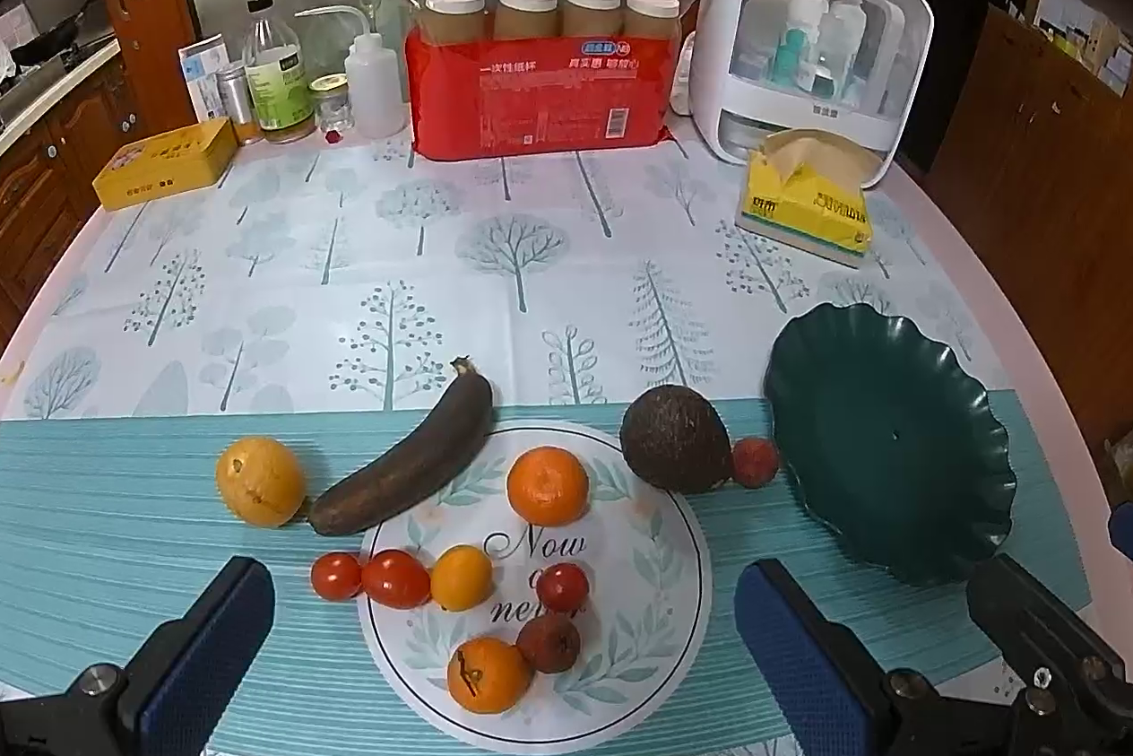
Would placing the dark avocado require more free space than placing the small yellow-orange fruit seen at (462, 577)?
yes
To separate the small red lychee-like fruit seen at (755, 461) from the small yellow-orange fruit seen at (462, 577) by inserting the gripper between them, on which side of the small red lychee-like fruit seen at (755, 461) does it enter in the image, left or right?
left
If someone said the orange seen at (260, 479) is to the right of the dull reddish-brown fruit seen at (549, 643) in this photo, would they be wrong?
yes
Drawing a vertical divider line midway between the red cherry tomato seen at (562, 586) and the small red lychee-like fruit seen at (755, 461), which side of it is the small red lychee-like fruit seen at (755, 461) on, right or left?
right
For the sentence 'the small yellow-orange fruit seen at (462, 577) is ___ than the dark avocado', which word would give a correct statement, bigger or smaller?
smaller
